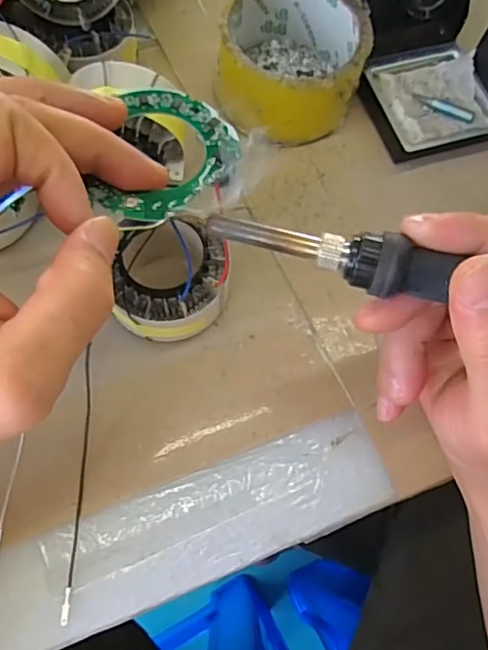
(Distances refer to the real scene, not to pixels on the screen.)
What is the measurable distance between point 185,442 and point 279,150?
0.612 feet

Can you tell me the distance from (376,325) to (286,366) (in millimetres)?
94

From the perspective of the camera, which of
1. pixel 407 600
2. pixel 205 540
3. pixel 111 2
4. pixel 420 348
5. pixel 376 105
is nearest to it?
pixel 420 348

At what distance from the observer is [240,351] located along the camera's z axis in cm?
29.4

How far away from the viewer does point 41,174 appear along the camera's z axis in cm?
17.6

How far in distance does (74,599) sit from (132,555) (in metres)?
0.031

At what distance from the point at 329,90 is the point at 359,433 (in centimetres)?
18.8

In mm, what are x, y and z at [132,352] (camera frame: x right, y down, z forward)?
(-59, 15, 290)

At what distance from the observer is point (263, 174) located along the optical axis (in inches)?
13.17

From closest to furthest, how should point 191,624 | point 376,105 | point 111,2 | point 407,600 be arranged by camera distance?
point 111,2, point 376,105, point 407,600, point 191,624

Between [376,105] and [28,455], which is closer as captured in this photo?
[28,455]

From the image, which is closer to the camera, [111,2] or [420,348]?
[420,348]

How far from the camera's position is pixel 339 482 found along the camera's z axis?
0.277 m

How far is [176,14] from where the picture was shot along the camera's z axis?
0.383 meters

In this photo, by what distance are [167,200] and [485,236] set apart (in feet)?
0.373

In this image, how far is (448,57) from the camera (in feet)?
1.188

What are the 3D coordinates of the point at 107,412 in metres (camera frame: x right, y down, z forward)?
(-0.069, 0.044, 0.276)

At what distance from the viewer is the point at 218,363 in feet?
0.953

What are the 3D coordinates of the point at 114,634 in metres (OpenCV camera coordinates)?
(-0.104, 0.249, 0.431)

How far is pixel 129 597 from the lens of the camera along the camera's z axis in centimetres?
25.0

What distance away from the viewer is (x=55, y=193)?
17.9 centimetres

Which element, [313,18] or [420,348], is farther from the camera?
[313,18]

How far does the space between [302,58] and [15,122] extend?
247 mm
